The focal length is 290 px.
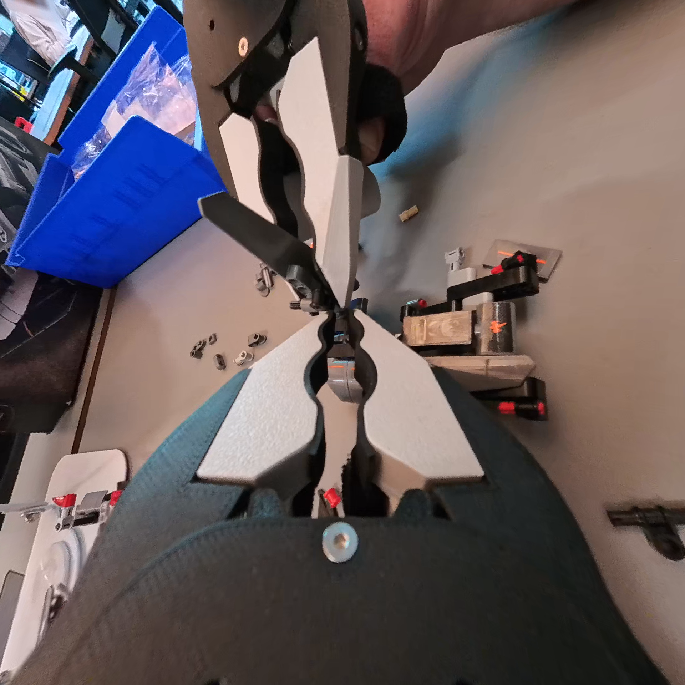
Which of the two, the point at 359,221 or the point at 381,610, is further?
the point at 359,221

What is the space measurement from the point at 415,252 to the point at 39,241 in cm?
41.9

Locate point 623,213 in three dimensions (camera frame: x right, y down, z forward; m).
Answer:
(0.133, -0.061, 0.136)

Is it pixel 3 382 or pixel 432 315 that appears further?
pixel 3 382

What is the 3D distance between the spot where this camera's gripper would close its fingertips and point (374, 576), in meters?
0.12

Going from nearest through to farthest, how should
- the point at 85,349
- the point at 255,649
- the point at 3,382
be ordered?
the point at 255,649
the point at 3,382
the point at 85,349

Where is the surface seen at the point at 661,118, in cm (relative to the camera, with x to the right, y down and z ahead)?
(15.4, -10.8, 13.9)

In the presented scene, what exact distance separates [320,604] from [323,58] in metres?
0.16

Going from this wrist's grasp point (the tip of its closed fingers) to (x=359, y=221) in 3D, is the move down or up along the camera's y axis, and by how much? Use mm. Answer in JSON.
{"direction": "up", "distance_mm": 39}

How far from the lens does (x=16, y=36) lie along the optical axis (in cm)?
235.3

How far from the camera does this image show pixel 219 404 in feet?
0.27

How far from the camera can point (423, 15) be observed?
137mm

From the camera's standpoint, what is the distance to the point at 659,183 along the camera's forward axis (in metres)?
0.13

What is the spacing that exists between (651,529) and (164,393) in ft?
1.11

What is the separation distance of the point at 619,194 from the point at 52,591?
42.6cm

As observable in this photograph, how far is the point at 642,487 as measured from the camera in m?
0.11

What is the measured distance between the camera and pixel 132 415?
0.30m

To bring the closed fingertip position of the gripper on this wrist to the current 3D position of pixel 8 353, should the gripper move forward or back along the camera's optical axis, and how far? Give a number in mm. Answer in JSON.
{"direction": "forward", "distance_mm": 191}

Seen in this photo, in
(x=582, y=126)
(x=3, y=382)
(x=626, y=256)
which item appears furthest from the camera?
(x=3, y=382)

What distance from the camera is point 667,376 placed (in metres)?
0.11

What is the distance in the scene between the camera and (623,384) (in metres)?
0.12

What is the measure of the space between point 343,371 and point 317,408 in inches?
2.80

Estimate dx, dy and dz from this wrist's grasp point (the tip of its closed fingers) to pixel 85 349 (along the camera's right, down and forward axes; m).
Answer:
(-0.366, 0.026, 0.257)

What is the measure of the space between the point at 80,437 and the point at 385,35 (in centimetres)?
47.6

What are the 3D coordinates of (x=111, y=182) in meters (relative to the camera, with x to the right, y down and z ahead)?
(-0.227, -0.157, 0.282)

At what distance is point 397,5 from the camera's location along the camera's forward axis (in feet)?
0.41

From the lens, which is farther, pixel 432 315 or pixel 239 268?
pixel 239 268
